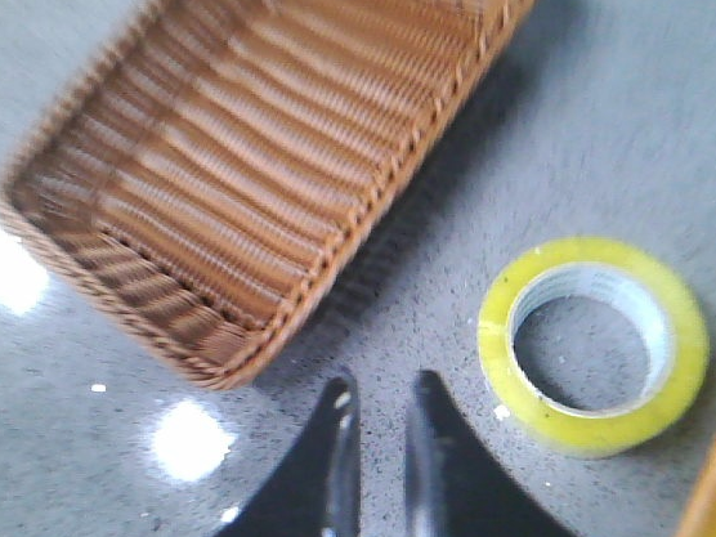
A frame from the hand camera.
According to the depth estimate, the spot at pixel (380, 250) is 42.7 centimetres from the camera.
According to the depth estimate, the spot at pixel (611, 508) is 34.0 centimetres from the camera.
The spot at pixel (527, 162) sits 42.6 centimetres from the camera.
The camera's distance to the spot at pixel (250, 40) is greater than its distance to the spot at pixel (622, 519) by 16.8 centimetres.
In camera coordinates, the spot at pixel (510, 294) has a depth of 35.0 centimetres.
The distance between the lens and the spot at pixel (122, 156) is 47.6 centimetres.
